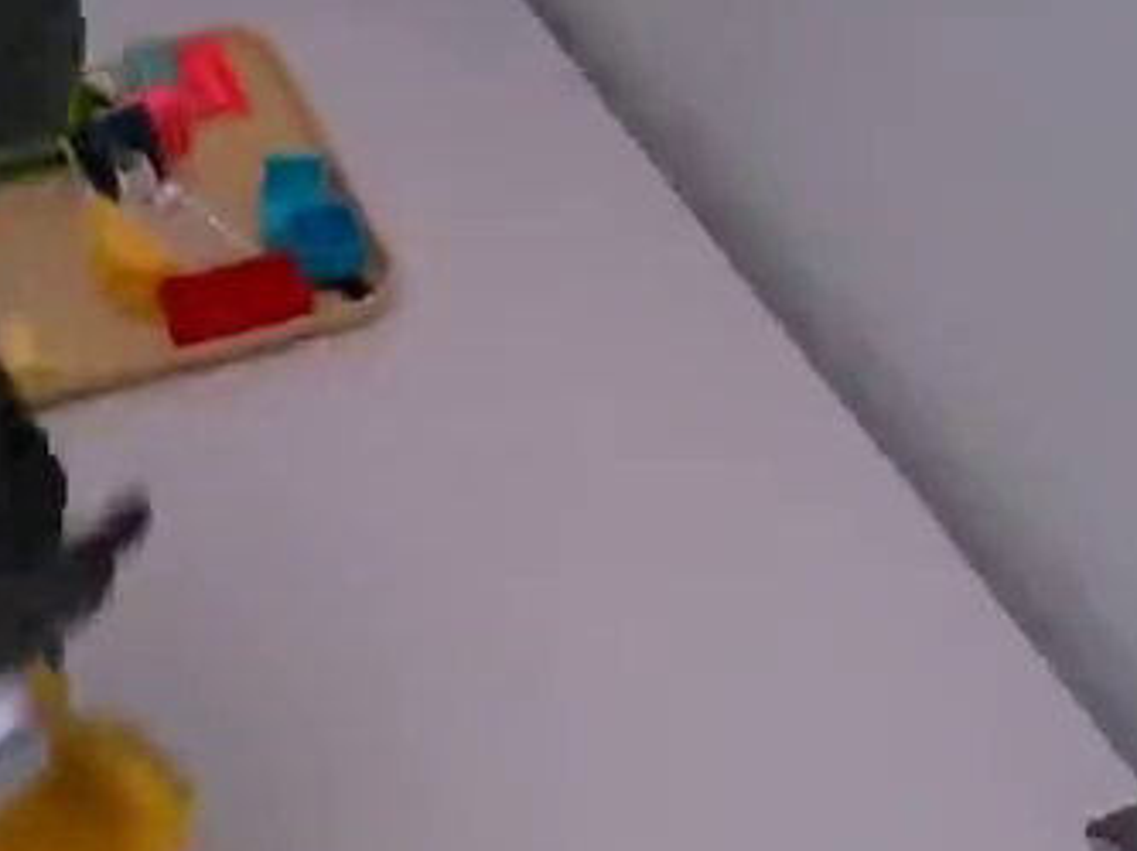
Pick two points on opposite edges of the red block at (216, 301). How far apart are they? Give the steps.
Physical size: about 6.4 cm
Endpoints: (165, 314), (305, 281)
Size in the image = sqrt((305 - 165)^2 + (314 - 281)^2) = 144 px
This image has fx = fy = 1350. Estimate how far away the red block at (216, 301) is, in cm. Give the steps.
Distance = focal length * physical size / size in the image = 1350 * 6.4 / 144 = 60.0 cm
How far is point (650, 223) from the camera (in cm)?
65.8
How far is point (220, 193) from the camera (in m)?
0.682
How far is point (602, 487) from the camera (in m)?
0.545
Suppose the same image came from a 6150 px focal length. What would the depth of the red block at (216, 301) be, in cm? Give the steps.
Distance = focal length * physical size / size in the image = 6150 * 6.4 / 144 = 273.3 cm
